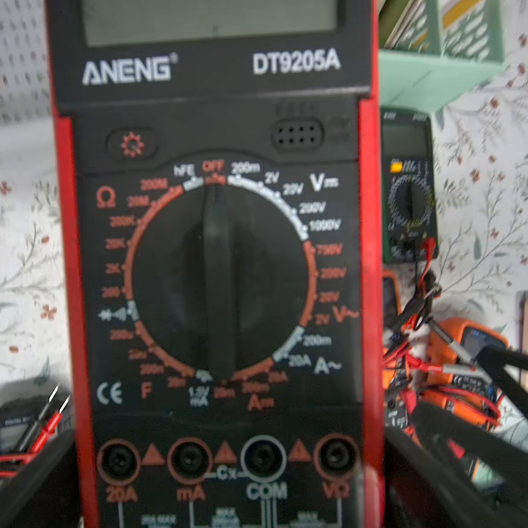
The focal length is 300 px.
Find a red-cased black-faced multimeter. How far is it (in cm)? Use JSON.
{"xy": [219, 117], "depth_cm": 7.1}
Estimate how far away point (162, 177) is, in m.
0.072
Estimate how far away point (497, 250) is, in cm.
41.1
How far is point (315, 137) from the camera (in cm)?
7.1
